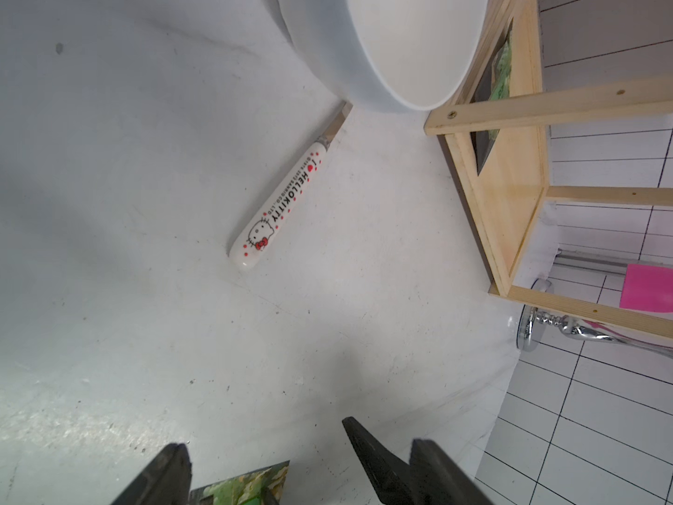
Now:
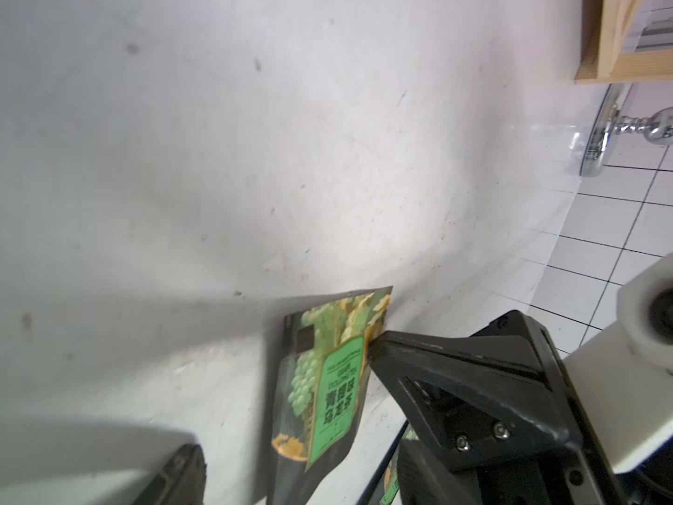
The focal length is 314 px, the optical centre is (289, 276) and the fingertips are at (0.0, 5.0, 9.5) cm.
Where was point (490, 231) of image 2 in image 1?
[427, 382]
